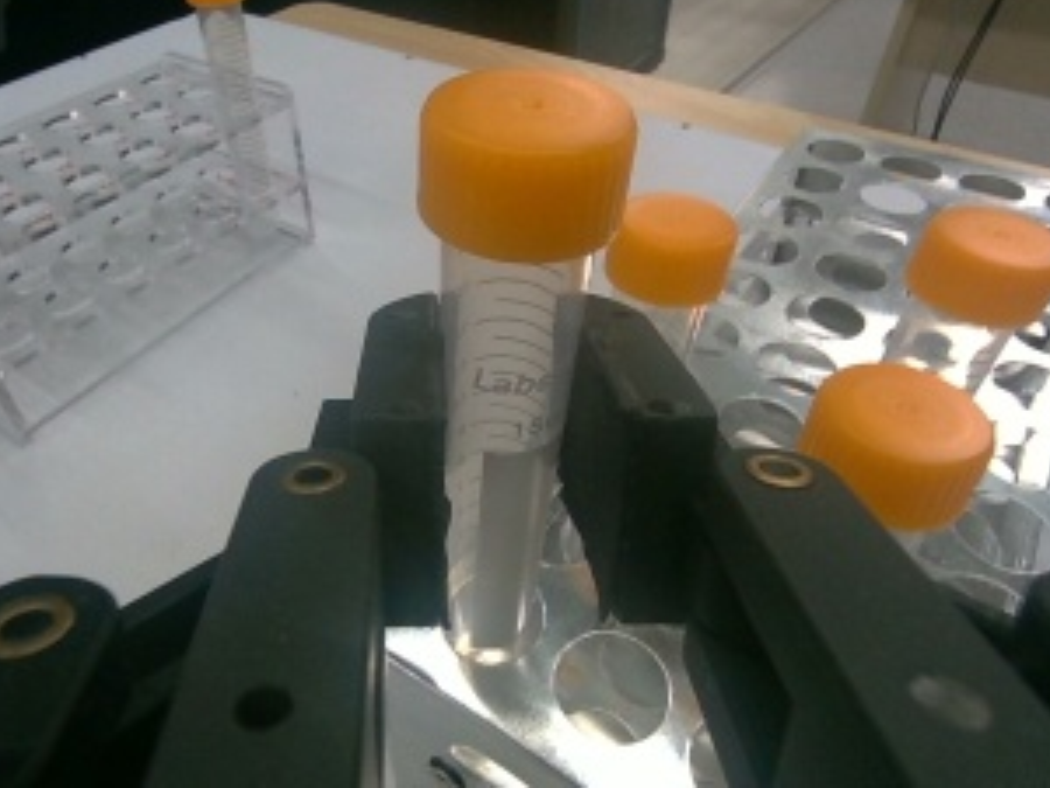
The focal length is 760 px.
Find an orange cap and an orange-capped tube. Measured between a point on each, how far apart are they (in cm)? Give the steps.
Orange cap: at (526, 131), depth ~ 6.2 cm
Orange-capped tube: at (992, 260), depth ~ 11.6 cm
Offset in the image plane ~ 7.7 cm
Depth offset = 11.6 - 6.2 = 5.4 cm
Total distance = sqrt(offset in the image plane**2 + depth offset**2) = sqrt(7.7**2 + 5.4**2) = 9.4 cm
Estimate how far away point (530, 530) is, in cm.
9.5
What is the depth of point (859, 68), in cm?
219.6
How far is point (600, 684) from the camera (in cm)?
12.7
